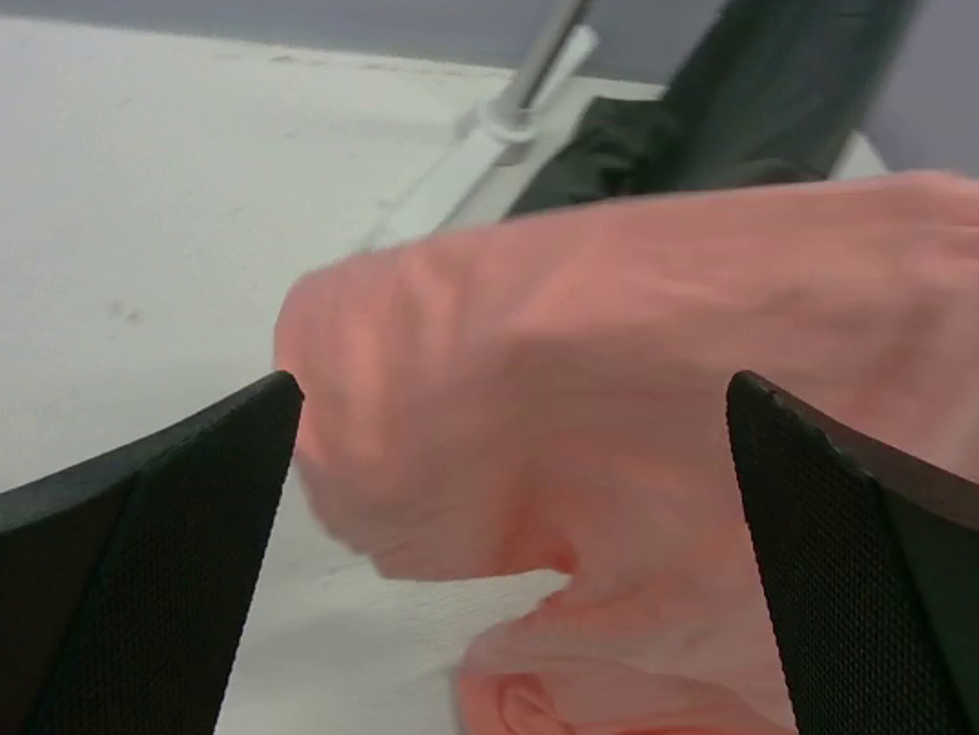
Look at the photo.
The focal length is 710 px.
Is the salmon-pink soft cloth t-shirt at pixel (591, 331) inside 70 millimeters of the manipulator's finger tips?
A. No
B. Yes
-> B
